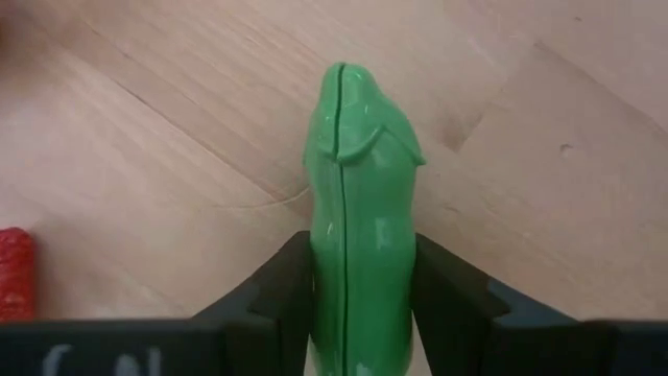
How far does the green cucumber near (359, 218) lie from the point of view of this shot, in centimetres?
about 8.8 centimetres

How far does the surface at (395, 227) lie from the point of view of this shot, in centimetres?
about 9.0 centimetres

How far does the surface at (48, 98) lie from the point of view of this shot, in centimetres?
about 12.2 centimetres

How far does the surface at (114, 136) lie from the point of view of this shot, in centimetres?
about 12.2 centimetres

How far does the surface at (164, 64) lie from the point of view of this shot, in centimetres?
about 12.2 centimetres

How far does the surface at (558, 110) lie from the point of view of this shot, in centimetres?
about 11.4 centimetres

